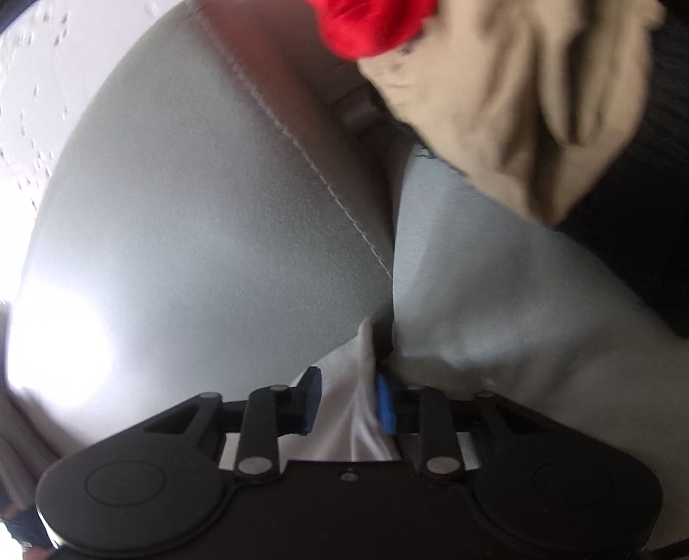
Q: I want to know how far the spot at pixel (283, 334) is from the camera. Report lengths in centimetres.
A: 17.1
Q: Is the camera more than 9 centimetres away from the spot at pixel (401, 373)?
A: Yes.
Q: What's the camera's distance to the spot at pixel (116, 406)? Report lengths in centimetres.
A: 23.5
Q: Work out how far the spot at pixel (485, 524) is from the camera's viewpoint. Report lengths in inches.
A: 1.6
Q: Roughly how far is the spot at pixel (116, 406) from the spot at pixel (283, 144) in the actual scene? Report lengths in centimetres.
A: 28.3
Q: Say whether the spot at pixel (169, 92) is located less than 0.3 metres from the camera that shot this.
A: Yes.
